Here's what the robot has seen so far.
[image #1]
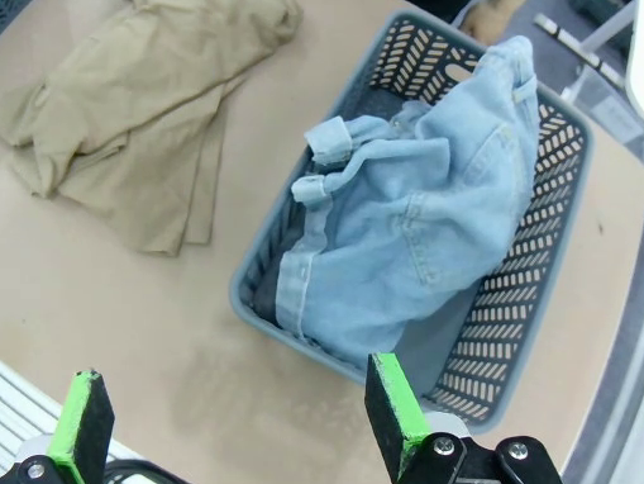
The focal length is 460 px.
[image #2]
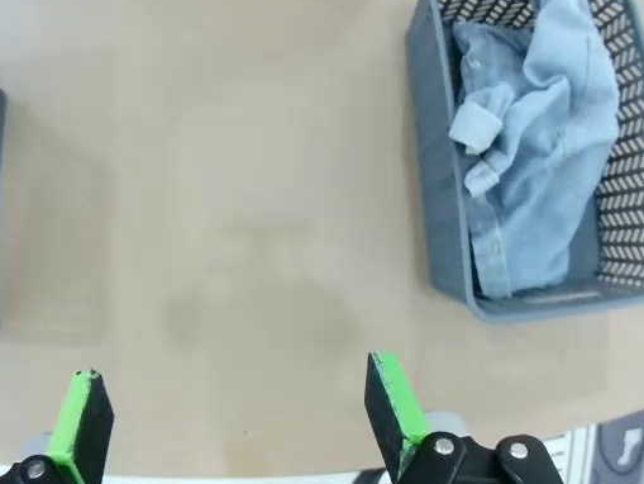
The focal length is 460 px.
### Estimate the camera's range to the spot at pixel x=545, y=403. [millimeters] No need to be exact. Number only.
444

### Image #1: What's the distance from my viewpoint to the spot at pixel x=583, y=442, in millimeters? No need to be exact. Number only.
1365

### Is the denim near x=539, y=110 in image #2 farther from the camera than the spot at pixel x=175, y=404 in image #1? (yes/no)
no

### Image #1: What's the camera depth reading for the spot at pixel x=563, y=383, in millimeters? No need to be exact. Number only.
454

